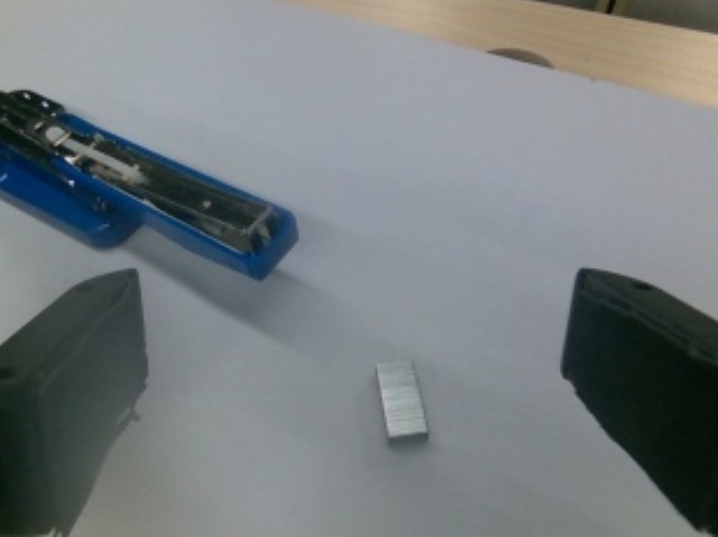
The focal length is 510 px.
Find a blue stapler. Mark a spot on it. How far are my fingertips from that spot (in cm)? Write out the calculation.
Where the fingertips would meet: at (349, 287), depth ≈ 11.2 cm
Blue stapler: at (72, 172), depth ≈ 20.9 cm
Ahead = object depth - fingertip depth = 20.9 - 11.2 = 9.7 cm
Right of the fingertips ≈ -10.7 cm
Down from the fingertips ≈ -4.2 cm
Distance = √(ahead² + right² + down²) = √(9.7² + (-10.7)² + (-4.2)²) = 15.0 cm
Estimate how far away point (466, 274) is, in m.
0.189
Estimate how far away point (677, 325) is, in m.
0.073
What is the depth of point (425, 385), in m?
0.166
